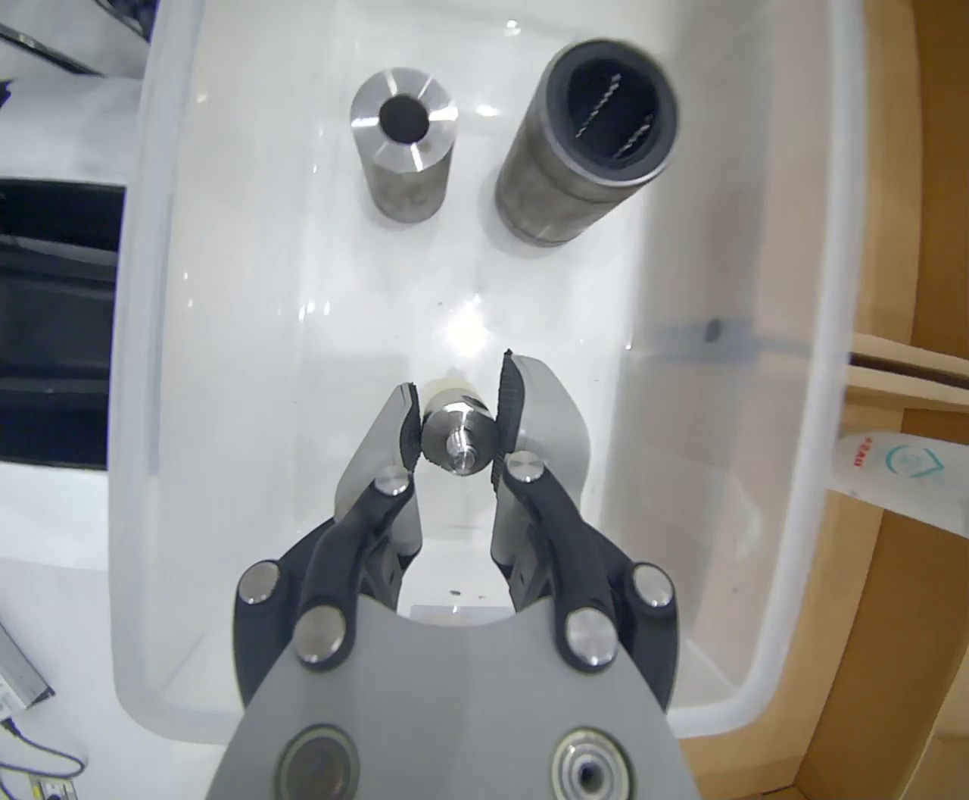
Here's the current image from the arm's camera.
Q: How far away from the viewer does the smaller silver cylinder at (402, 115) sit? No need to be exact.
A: 129 millimeters
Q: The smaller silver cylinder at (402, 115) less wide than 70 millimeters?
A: Yep
